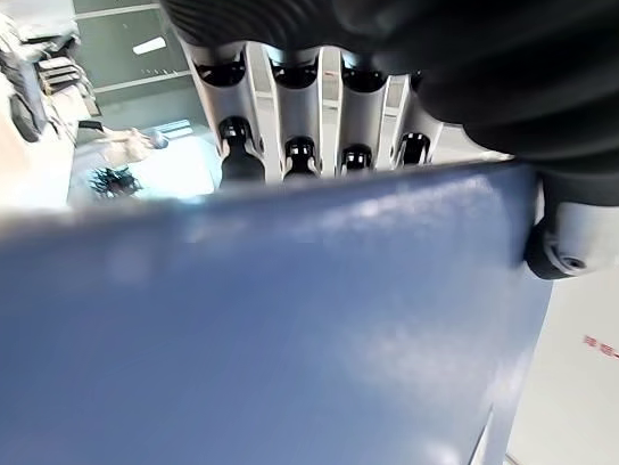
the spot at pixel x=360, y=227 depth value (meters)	0.065
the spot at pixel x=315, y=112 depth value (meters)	0.137
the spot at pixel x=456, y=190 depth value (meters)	0.075
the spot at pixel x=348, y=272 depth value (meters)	0.067
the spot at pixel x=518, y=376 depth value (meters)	0.121
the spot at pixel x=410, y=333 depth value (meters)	0.080
